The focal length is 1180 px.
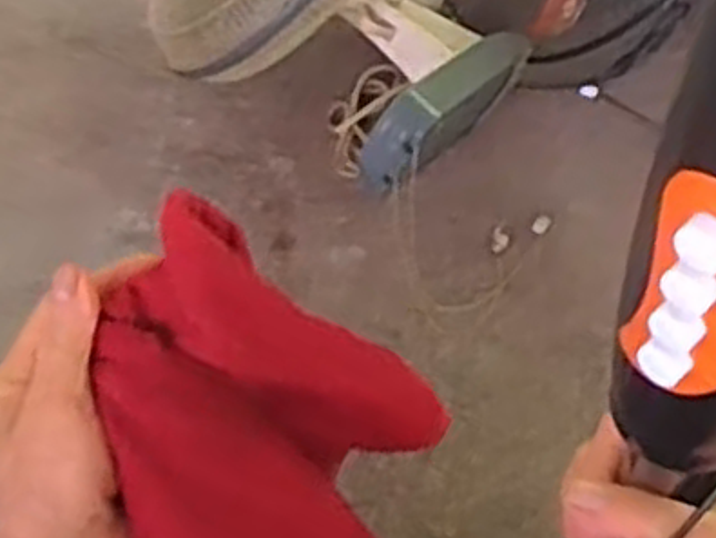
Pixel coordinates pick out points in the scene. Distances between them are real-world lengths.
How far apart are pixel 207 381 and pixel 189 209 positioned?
6.4cm

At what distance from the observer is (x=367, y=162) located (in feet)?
3.625

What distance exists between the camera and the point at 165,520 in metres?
0.439

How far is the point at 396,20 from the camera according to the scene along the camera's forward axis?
1225 millimetres

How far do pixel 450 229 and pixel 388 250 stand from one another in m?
0.068

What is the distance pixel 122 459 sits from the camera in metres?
0.439

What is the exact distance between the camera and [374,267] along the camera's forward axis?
1181 millimetres

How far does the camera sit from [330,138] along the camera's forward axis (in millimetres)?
1264

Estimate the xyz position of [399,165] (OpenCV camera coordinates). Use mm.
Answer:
(38, -93, 1074)

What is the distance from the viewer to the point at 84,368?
1.434 feet

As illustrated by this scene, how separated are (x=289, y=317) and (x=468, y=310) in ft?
2.393

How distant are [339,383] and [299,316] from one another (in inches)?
1.45

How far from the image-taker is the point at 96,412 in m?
0.434

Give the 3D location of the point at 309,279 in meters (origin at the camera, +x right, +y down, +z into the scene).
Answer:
(-0.049, 0.011, 1.185)

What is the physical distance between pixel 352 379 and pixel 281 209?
2.571 feet

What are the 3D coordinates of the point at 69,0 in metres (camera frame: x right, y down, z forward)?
(-0.334, -0.311, 1.409)

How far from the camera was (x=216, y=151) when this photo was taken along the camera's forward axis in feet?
4.196

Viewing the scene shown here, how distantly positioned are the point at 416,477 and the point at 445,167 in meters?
0.352
